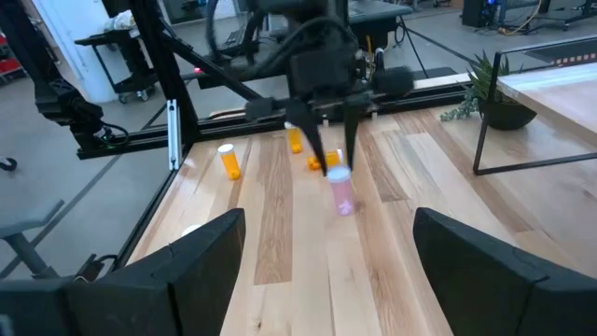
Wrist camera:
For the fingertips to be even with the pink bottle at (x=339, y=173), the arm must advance 245 millimetres.
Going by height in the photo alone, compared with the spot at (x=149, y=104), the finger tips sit lower.
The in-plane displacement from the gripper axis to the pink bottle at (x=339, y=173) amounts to 33 millimetres to the right and 76 millimetres down.
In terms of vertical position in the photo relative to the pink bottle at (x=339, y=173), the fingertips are further down.
